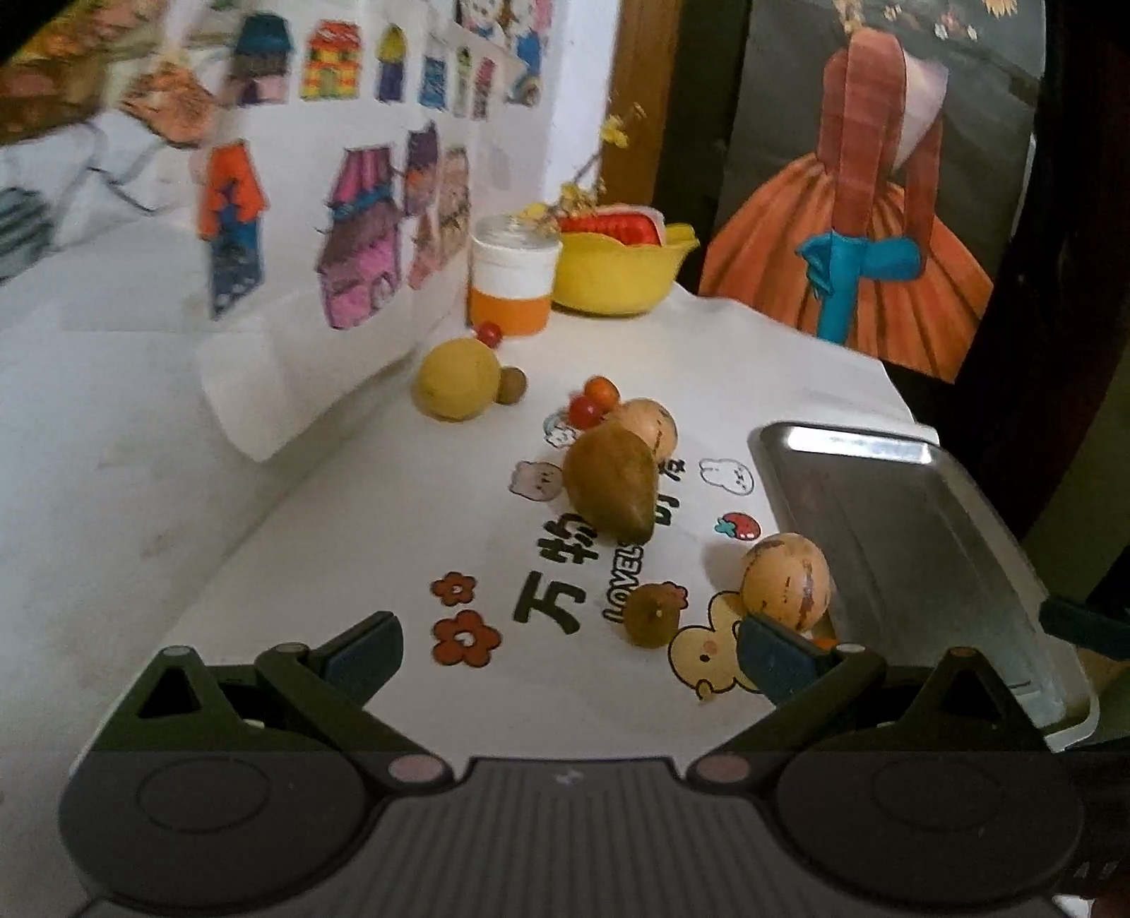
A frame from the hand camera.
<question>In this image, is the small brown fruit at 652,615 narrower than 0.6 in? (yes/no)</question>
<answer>no</answer>
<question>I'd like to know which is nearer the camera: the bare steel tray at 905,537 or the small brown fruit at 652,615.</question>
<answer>the small brown fruit</answer>
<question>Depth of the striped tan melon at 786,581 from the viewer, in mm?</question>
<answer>232 mm</answer>
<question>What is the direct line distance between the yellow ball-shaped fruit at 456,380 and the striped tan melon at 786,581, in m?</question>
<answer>0.240 m</answer>
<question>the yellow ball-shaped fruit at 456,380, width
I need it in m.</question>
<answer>0.058 m</answer>
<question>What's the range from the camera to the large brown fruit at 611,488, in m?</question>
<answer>0.266 m</answer>
